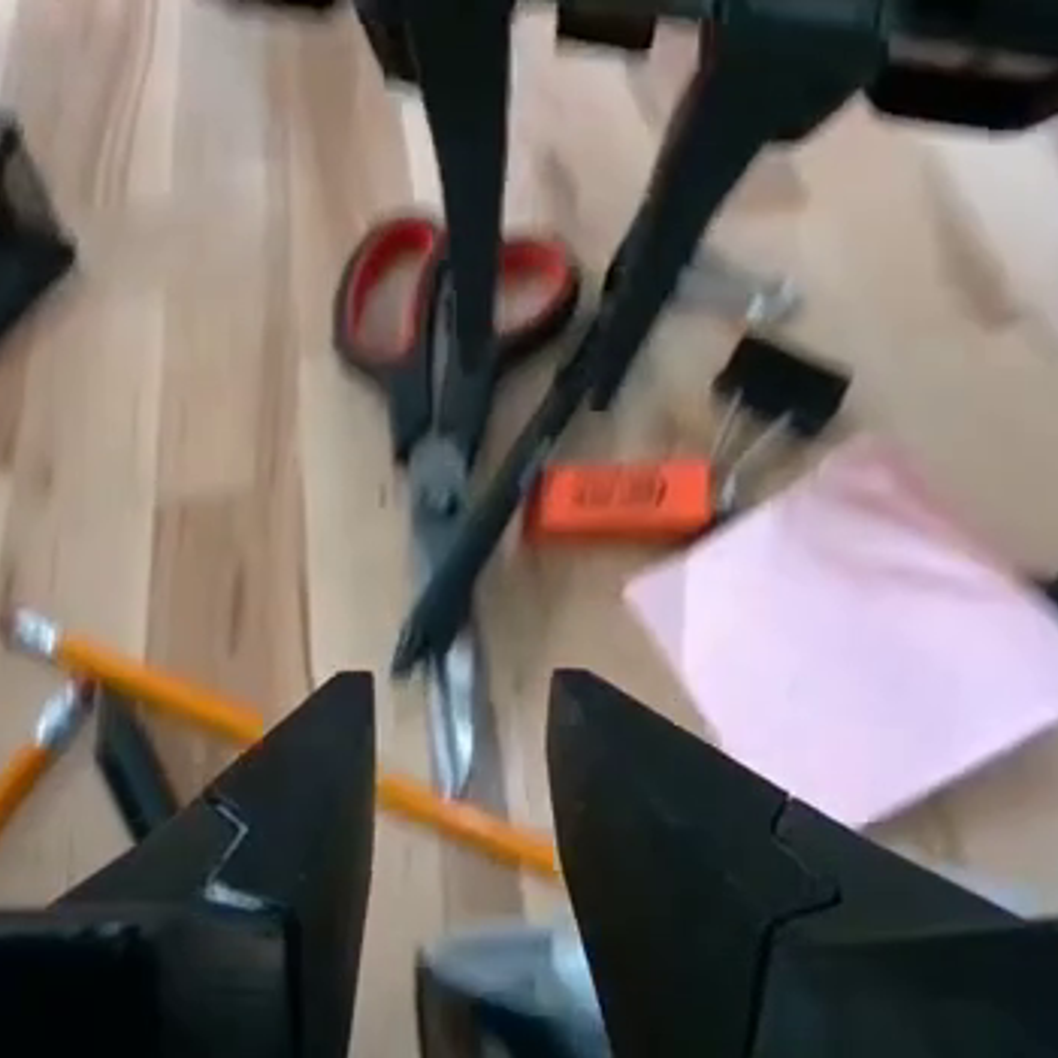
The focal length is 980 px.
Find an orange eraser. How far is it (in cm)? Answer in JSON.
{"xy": [642, 500], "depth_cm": 25.5}
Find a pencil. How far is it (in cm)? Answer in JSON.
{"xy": [225, 720], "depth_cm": 24.1}
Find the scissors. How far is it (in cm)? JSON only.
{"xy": [394, 288], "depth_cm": 32.0}
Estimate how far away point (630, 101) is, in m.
0.365
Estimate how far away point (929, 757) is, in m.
0.210
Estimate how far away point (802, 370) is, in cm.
27.9
